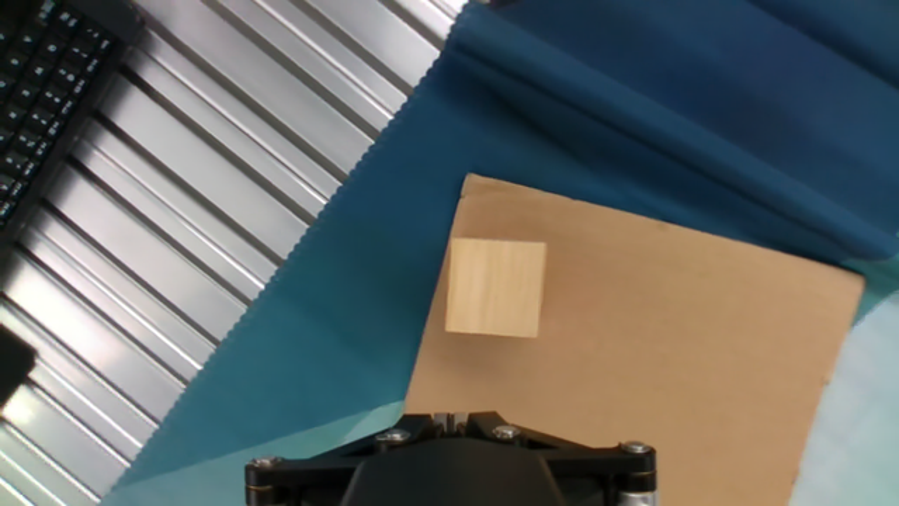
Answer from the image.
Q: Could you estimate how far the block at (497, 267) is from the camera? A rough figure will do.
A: Roughly 0.40 m.
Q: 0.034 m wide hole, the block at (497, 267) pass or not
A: no
